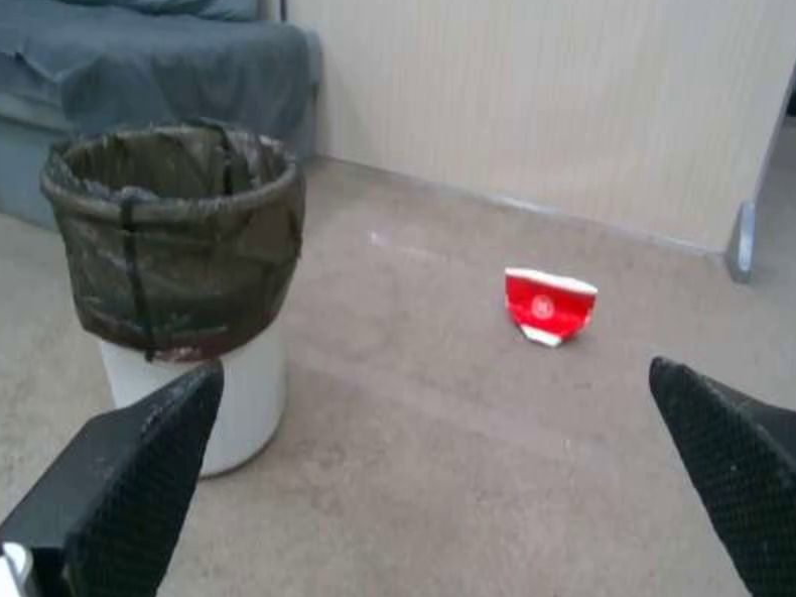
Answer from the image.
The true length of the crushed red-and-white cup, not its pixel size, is 0.14 m.
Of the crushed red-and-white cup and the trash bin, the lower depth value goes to the trash bin.
